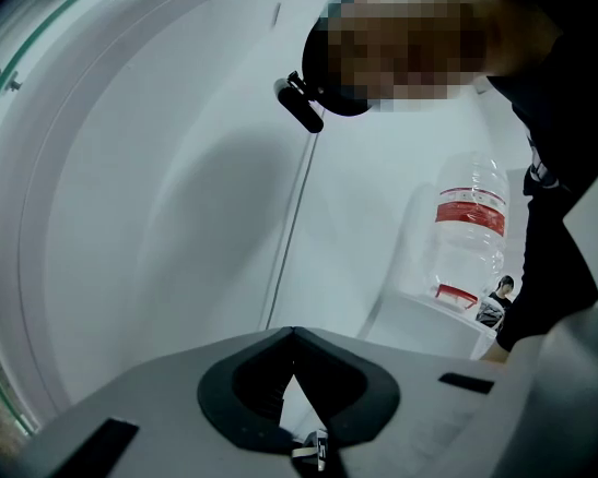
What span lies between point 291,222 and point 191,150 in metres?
0.261

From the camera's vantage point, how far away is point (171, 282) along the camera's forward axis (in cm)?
28.2

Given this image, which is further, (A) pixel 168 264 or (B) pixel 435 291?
(B) pixel 435 291

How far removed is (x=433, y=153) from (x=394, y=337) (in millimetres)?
690

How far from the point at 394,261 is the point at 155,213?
1.987 ft

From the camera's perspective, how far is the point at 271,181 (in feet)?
1.105

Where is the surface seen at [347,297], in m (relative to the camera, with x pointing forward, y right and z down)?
(0.403, 0.125, 0.151)

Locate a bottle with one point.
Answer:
(469, 232)

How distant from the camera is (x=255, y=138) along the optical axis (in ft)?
1.050

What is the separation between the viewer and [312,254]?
36.9 centimetres

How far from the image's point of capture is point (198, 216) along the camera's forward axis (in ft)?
0.972

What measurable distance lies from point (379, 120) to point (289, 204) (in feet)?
1.304

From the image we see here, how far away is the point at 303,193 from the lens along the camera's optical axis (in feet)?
1.171

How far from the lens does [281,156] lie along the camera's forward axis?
0.340 m

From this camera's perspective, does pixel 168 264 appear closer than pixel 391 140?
Yes

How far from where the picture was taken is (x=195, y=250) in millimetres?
297

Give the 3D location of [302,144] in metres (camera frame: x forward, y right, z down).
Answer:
(0.352, 0.008, -0.217)

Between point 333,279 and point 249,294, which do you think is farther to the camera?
point 333,279
